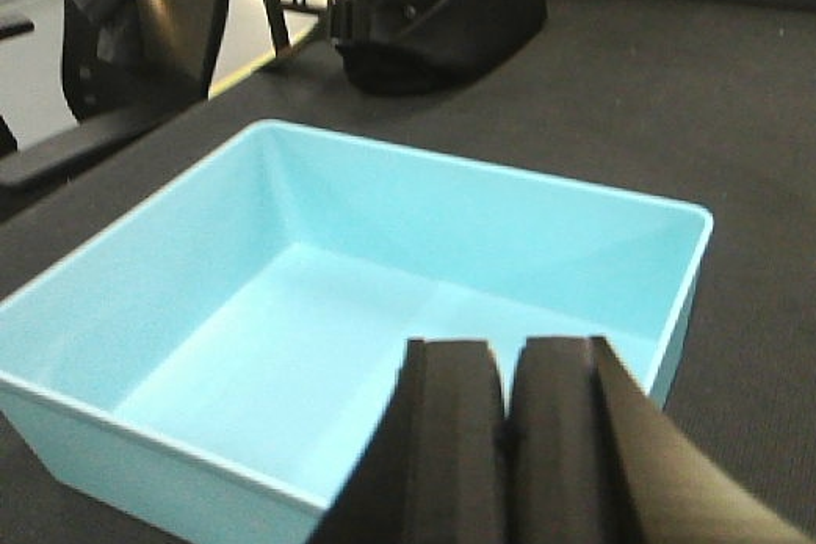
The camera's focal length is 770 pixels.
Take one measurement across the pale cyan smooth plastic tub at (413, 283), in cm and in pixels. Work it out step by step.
Real size ≈ 32.3 cm
Endpoints: (38, 455), (619, 190)
Size in pixels = √((619 − 38)² + (455 − 190)²) = 639 px
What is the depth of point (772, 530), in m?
0.07
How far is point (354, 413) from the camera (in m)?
0.43
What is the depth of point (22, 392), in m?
0.34
